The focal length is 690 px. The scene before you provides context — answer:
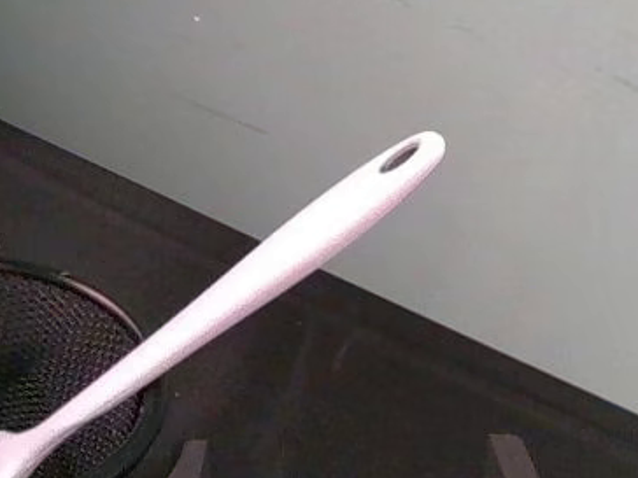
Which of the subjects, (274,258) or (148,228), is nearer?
(274,258)

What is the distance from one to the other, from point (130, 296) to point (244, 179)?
0.44m

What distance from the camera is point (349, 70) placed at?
70.2 centimetres

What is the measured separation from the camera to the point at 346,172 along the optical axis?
746 mm

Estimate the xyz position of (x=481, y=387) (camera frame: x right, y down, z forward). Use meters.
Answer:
(0.090, 0.083, 0.392)

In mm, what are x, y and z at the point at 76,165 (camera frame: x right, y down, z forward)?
(-157, -48, 439)

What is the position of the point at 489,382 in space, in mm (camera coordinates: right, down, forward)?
(96, 81, 396)

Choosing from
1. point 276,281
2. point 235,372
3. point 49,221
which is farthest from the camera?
point 49,221

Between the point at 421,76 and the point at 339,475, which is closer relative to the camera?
the point at 339,475

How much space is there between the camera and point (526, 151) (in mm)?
686

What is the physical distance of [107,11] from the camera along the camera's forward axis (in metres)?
0.75

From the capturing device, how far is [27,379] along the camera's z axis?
0.693 feet

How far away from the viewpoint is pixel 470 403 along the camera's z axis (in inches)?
14.87

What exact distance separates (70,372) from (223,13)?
579 mm

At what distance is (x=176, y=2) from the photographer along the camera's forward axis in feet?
2.38

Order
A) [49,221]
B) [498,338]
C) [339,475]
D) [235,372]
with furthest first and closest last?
1. [498,338]
2. [49,221]
3. [235,372]
4. [339,475]

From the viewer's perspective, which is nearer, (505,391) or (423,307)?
(505,391)

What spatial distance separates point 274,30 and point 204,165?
7.12 inches

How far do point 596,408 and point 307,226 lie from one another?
310mm

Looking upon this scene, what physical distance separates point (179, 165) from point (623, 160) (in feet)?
1.56

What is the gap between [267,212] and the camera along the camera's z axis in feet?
2.62

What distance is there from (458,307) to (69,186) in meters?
0.48

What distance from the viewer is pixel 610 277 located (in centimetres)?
71.5
